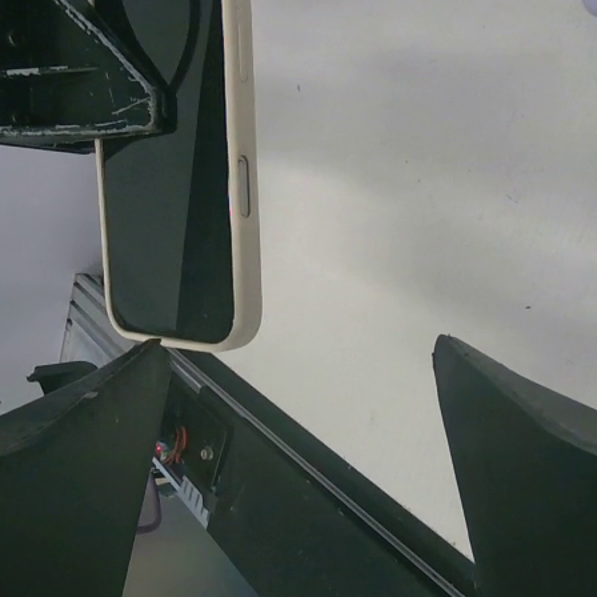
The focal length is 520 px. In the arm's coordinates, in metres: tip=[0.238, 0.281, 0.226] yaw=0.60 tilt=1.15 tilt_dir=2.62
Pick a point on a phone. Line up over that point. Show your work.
Phone: at (177, 192)
Going straight down, the gripper lands at: (557, 339)
Offset right in the picture: about -0.044 m
Offset up in the picture: about 0.051 m
Picture right, in the arm's axes = (cos(yaw), sin(yaw)) = (cos(0.60), sin(0.60)) = (0.825, 0.565)
Picture up, in the arm's axes = (-sin(yaw), cos(yaw)) = (-0.565, 0.825)
Move = offset right * picture right + offset up * picture up = -0.044 * (0.825, 0.565) + 0.051 * (-0.565, 0.825) = (-0.065, 0.017) m
Target = tip + move = (0.238, 0.281) + (-0.065, 0.017) = (0.173, 0.298) m
Length of the move = sqrt((-0.065)^2 + 0.017^2) = 0.067 m
Already lined up (within 0.02 m)? 0.067 >= 0.02, so no
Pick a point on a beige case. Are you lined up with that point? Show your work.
Beige case: at (240, 5)
Going straight down, the gripper lands at: (557, 339)
Offset right in the picture: about -0.010 m
Offset up in the picture: about 0.101 m
Picture right, in the arm's axes = (cos(yaw), sin(yaw)) = (cos(0.60), sin(0.60)) = (0.825, 0.565)
Picture up, in the arm's axes = (-sin(yaw), cos(yaw)) = (-0.565, 0.825)
Move = offset right * picture right + offset up * picture up = -0.010 * (0.825, 0.565) + 0.101 * (-0.565, 0.825) = (-0.065, 0.078) m
Target = tip + move = (0.238, 0.281) + (-0.065, 0.078) = (0.173, 0.359) m
Length of the move = sqrt((-0.065)^2 + 0.078^2) = 0.102 m
Lined up (within 0.02 m)? 0.102 >= 0.02, so no
